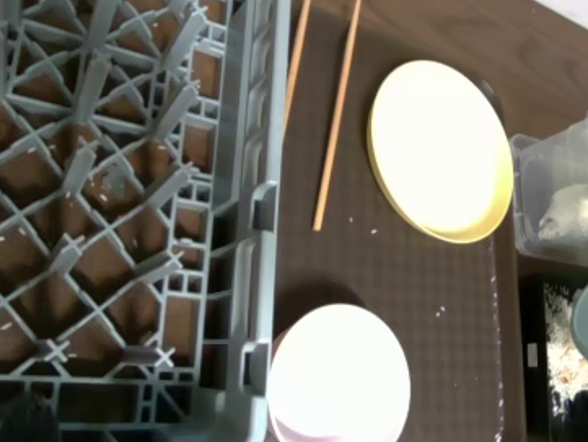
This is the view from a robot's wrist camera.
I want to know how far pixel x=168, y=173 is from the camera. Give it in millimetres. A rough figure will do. 369 mm
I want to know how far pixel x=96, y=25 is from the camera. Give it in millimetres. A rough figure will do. 355 mm
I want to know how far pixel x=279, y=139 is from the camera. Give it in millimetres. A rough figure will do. 331 mm
